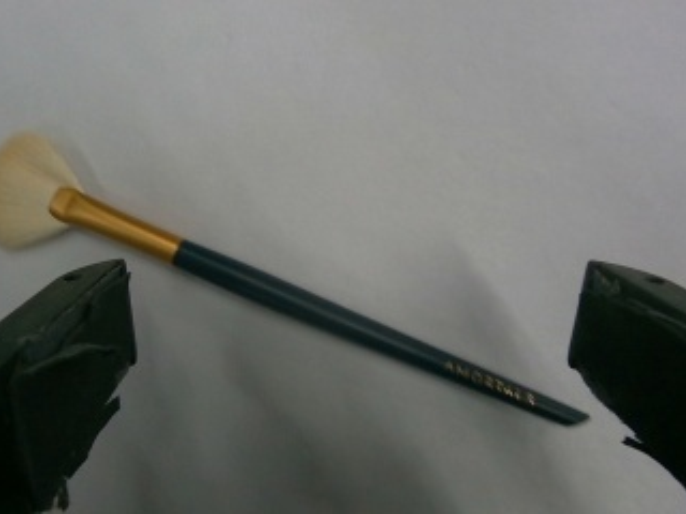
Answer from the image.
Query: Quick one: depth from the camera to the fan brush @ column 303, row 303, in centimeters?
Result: 11.6 centimeters.
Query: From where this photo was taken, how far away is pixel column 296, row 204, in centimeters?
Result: About 12.4 centimeters.
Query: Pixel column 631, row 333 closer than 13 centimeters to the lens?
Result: Yep
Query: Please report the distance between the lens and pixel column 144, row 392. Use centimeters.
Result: Maybe 11.6 centimeters.
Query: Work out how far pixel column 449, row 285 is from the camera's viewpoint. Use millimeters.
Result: It's about 125 millimeters away.
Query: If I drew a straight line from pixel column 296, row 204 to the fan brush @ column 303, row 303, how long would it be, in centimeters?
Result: My estimate is 2.7 centimeters.
